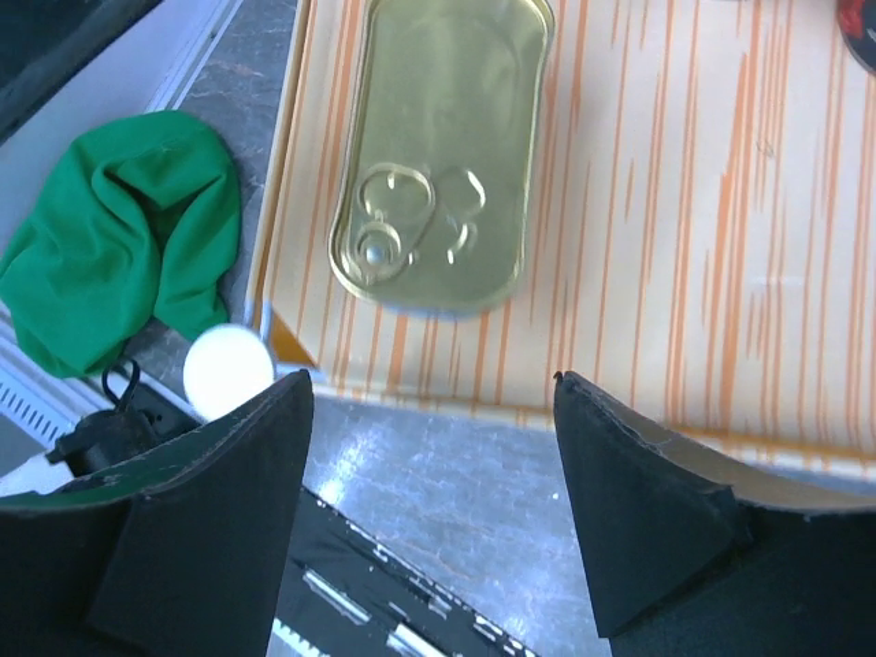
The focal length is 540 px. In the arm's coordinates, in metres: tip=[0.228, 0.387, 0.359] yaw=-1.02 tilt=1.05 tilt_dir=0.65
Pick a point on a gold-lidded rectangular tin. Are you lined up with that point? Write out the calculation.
Gold-lidded rectangular tin: pixel (438, 151)
Where the gripper would land, going straight down: (452, 394)
Gap right in the picture ≈ 0.004 m
Gap up in the picture ≈ 0.067 m
Picture right, in the arm's axes = (cos(yaw), sin(yaw)) = (cos(-1.02), sin(-1.02)) = (0.523, -0.852)
Picture up, in the arm's axes = (-sin(yaw), cos(yaw)) = (0.852, 0.523)
Move = gap right · picture right + gap up · picture up = 0.004 · (0.523, -0.852) + 0.067 · (0.852, 0.523) = (0.059, 0.032) m
Goal = tip + move = (0.228, 0.387) + (0.059, 0.032) = (0.287, 0.419) m
Distance to move = √(0.059² + 0.032²) = 0.067 m
Lined up (within 0.02 m)? 0.067 ≥ 0.02, so no
